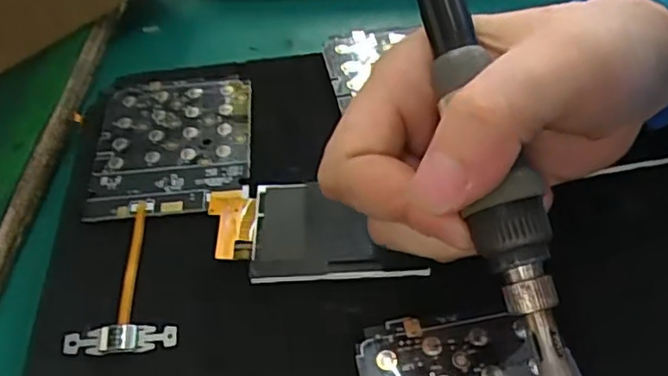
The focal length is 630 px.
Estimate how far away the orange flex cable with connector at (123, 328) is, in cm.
21.5
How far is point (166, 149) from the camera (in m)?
0.257
